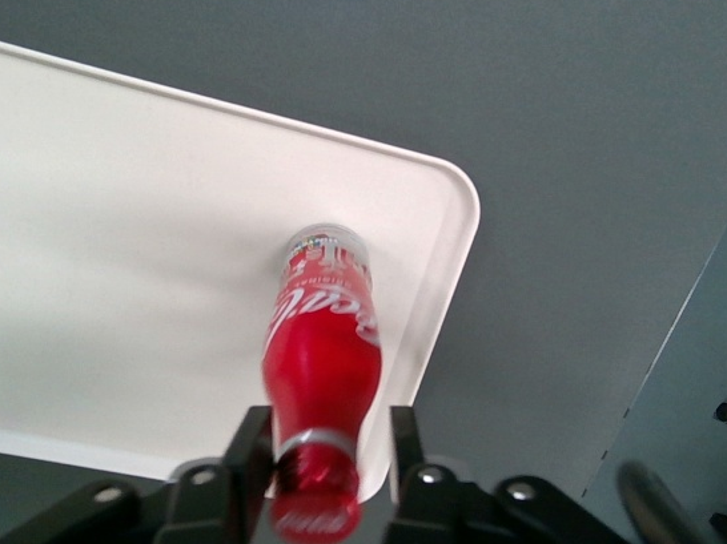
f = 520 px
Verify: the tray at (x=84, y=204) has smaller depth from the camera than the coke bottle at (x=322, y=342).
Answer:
nope
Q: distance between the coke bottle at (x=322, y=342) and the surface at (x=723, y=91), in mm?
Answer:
about 280 millimetres
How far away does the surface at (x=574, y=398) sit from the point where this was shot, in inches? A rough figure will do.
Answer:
about 14 inches
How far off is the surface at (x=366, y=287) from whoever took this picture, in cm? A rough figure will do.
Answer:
about 24 centimetres
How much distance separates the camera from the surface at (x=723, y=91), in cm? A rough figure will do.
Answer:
about 29 centimetres
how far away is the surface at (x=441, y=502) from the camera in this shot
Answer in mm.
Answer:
about 99 millimetres
